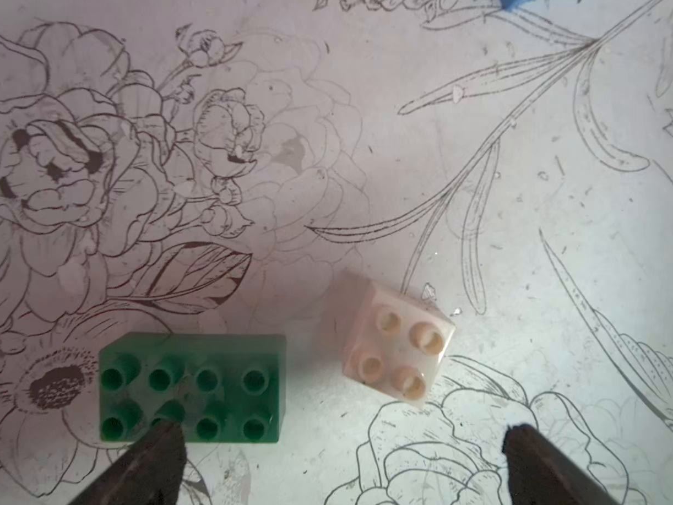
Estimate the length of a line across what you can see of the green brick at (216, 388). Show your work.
Physical size: about 6.2 cm
Endpoints: (98, 388), (284, 389)
Size in the image = sqrt((284 - 98)^2 + (389 - 388)^2) = 186 px
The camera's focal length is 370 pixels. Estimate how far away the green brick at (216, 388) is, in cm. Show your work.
Distance from the camera = focal length * physical size / size in the image = 370 * 6.2 / 186 = 12.3 cm
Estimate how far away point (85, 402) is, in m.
0.151
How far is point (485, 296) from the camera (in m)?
0.152
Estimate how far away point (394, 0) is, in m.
0.144
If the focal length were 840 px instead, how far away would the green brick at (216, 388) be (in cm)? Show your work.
Distance from the camera = focal length * physical size / size in the image = 840 * 6.2 / 186 = 28.0 cm
